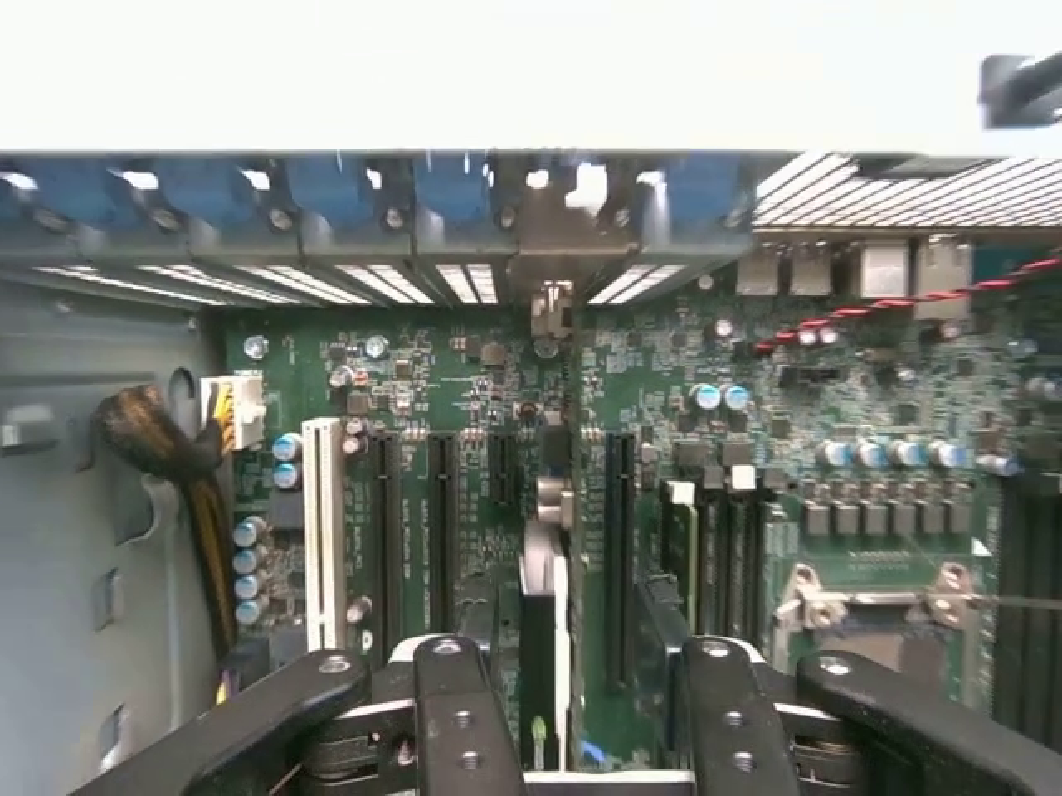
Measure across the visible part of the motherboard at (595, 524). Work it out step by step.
Real span ≈ 27.3 cm
Edge pixels: (235, 560), (1000, 484)
Span in the image = √((1000 − 235)² + (560 − 484)²) = 769 px
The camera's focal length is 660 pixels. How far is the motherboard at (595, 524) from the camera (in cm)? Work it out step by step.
Distance from the camera = focal length × real span ÷ span in the image = 660 × 27.3 ÷ 769 = 23.4 cm
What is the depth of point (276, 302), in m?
0.207
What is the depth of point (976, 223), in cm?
19.0
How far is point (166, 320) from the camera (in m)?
0.199
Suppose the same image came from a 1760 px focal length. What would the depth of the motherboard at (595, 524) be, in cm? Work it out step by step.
Distance from the camera = focal length × real span ÷ span in the image = 1760 × 27.3 ÷ 769 = 62.5 cm
